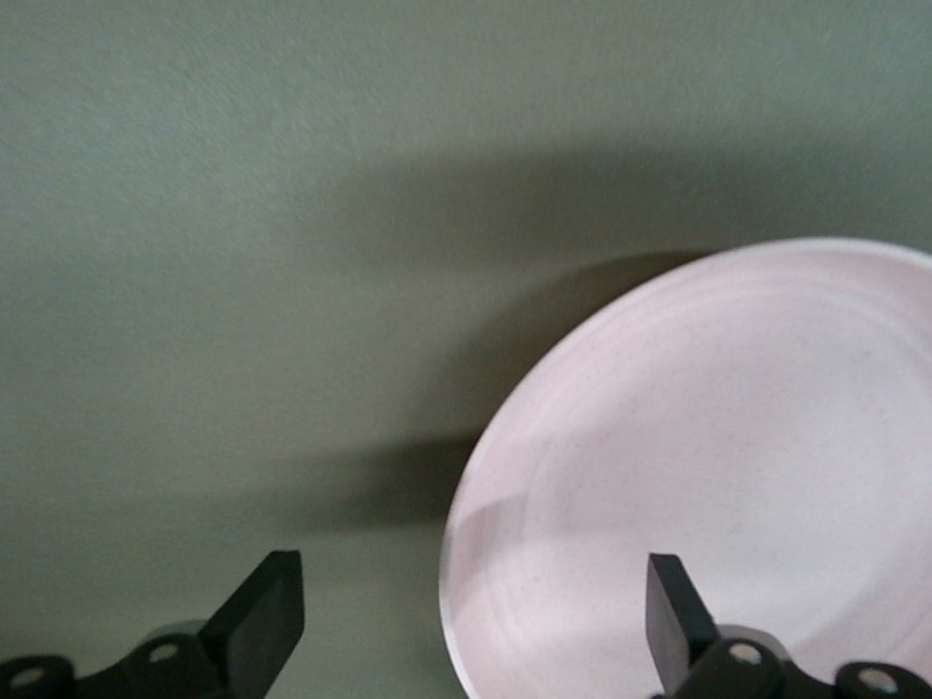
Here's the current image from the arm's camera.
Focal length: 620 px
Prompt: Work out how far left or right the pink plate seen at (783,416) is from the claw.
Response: Maybe 100mm to the right.

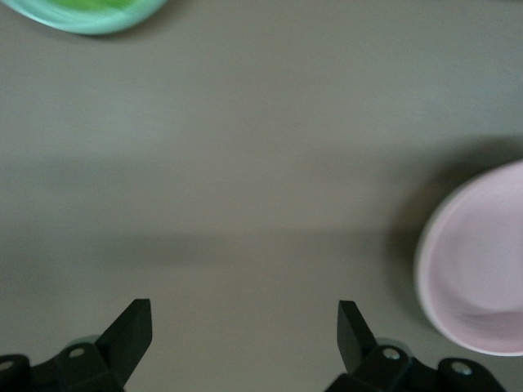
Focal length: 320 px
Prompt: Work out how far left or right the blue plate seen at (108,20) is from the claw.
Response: Maybe 126mm to the left.

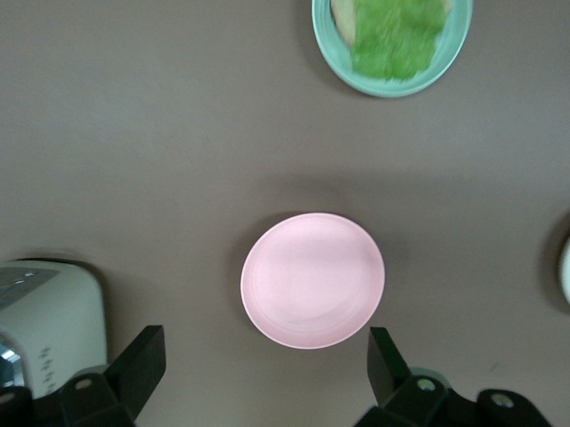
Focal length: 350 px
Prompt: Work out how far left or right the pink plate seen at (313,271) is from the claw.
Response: Maybe 47mm to the right.

